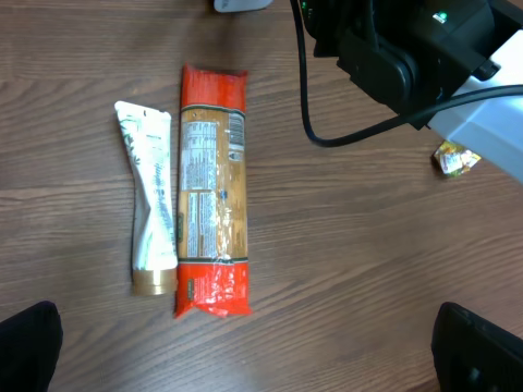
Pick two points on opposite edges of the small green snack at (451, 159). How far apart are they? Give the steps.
Physical size ≈ 5.6 cm
Edges: (435, 151), (469, 170)
Size in pixels = sqrt((469 - 435)^2 + (170 - 151)^2) = 39 px
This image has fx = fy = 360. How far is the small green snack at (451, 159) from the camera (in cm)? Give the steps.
Depth = focal length * physical size / size in pixels = 360 * 5.6 / 39 = 51.7 cm
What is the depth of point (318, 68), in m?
0.519
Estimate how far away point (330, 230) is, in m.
0.491
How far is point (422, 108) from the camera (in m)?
0.228
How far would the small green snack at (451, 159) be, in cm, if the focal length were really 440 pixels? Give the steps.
Depth = focal length * physical size / size in pixels = 440 * 5.6 / 39 = 63.2 cm
